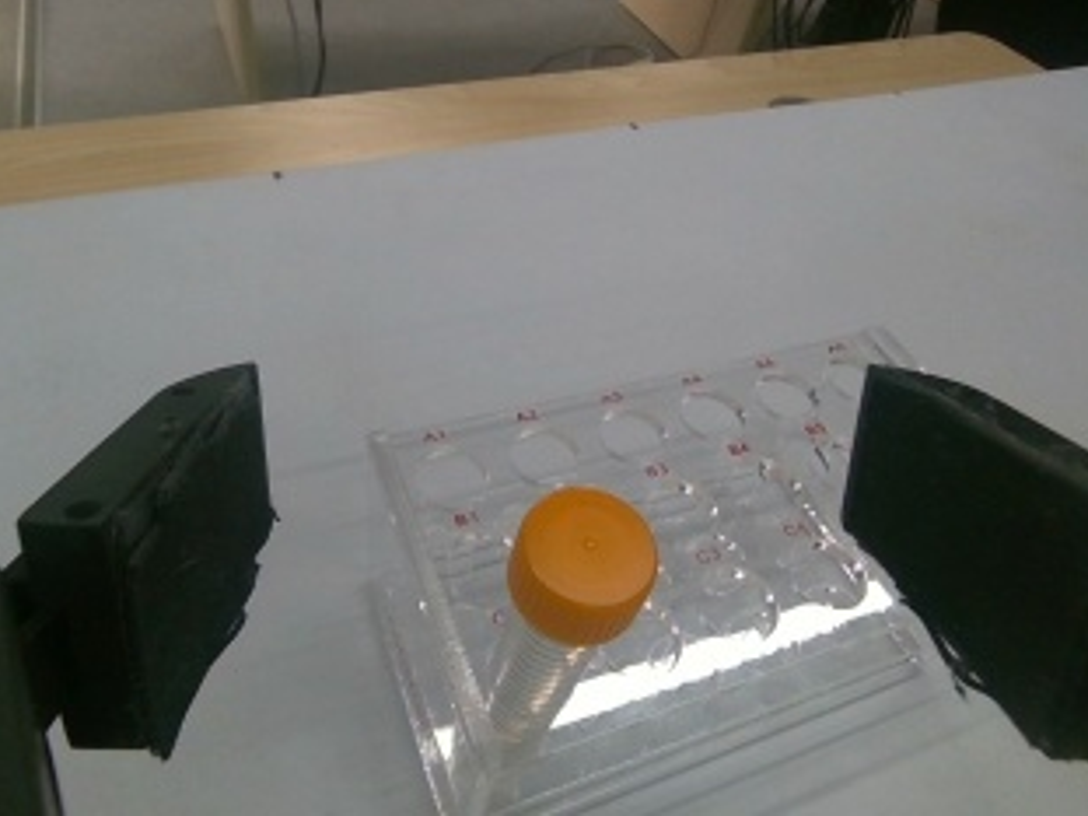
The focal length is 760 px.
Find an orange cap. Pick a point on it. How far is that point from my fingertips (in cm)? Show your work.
Where the fingertips would meet: pixel (547, 409), depth ≈ 11.2 cm
Orange cap: pixel (585, 562), depth ≈ 10.8 cm
Forward = object depth − fingertip depth = 10.8 − 11.2 = -0.4 cm
Right of the fingertips ≈ 0.5 cm
Down from the fingertips ≈ 2.2 cm
Total distance = √(forward² + right² + down²) = √((-0.4)² + 0.5² + 2.2²) = 2.3 cm
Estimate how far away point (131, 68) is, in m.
1.745
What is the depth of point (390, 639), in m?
0.222
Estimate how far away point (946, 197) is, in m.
0.412
